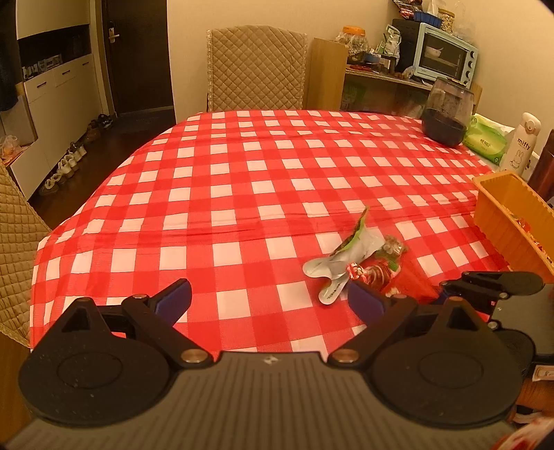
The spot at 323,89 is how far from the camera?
107.5 centimeters
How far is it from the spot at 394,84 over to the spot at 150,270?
155.2 centimeters
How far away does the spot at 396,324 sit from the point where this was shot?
7.2 centimeters
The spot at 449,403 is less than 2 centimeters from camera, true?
no
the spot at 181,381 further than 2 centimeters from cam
yes
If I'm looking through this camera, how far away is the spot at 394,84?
123.3 centimeters
